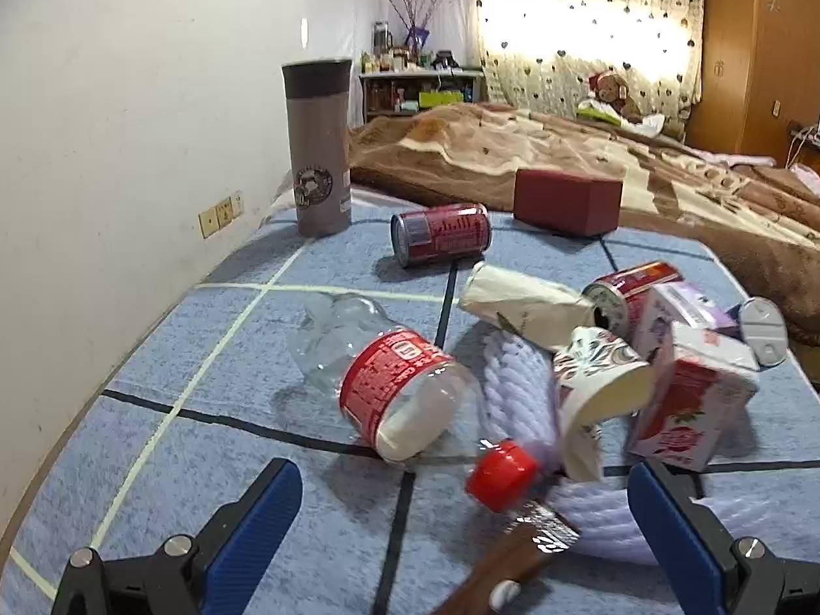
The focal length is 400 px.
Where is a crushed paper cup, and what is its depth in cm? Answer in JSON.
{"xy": [593, 393], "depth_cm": 15.7}
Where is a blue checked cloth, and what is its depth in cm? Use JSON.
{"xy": [222, 406], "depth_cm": 21.7}
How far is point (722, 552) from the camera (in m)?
0.06
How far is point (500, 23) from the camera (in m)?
1.90
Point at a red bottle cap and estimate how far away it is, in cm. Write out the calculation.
Location: (500, 474)
Edges: (479, 503), (525, 450)
Apparent size = √((525 − 479)² + (503 − 450)²) = 70 px
True size ≈ 2.9 cm
Depth = focal length × true size / apparent size = 400 × 2.9 / 70 = 16.6 cm
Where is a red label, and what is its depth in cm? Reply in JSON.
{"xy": [391, 383], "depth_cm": 16.9}
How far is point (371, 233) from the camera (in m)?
0.42
